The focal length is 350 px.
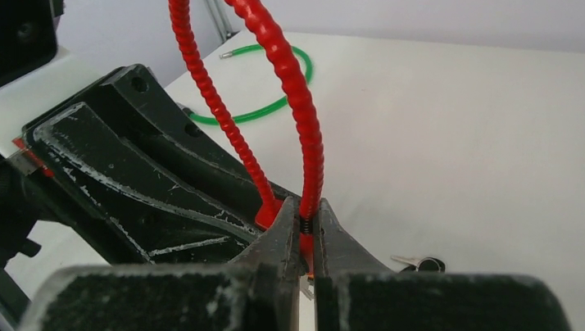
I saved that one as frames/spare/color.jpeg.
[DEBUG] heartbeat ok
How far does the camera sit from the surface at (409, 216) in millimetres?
397 mm.

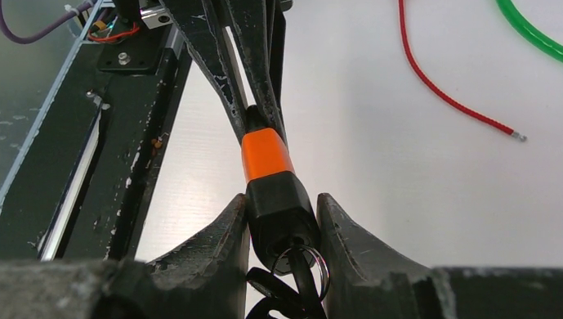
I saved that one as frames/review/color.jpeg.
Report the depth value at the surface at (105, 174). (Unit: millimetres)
339 mm.

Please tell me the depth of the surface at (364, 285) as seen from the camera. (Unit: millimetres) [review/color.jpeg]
56 mm.

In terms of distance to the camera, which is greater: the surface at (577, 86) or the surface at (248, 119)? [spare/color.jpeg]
The surface at (248, 119).

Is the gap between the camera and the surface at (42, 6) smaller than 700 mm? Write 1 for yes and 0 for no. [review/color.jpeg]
1

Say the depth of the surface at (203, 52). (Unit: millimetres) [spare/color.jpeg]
955 mm.

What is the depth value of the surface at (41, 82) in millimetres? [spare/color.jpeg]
161 mm.

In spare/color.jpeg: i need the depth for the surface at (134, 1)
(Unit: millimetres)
781 mm.

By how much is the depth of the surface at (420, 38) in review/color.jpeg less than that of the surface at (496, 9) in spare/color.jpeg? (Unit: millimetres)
170 mm.

